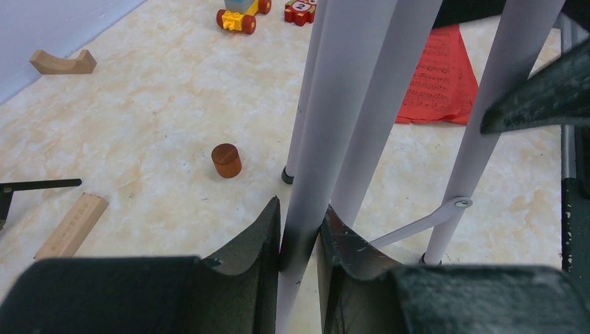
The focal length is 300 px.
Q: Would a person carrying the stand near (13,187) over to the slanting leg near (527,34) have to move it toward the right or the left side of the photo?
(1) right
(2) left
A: 1
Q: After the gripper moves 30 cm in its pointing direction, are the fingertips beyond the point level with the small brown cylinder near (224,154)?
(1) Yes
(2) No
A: 1
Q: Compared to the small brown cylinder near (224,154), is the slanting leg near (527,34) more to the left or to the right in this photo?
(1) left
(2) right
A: 2
